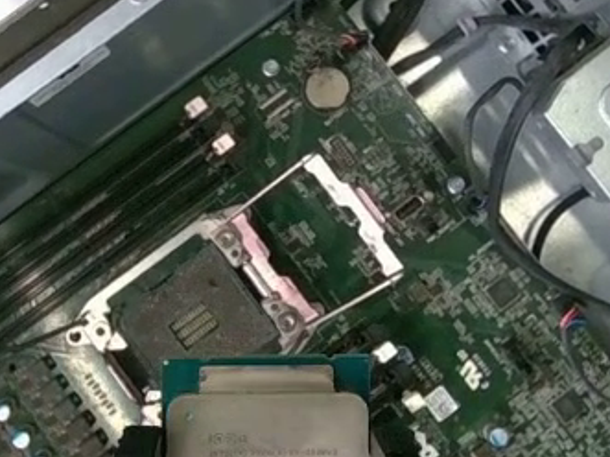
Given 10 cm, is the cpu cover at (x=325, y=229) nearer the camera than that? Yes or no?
No.
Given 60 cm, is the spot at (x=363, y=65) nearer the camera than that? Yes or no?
Yes.
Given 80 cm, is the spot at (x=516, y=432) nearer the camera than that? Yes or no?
Yes.
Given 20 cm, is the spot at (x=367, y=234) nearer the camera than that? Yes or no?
No.
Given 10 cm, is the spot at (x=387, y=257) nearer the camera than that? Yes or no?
No.
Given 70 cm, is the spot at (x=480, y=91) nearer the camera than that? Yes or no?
Yes.
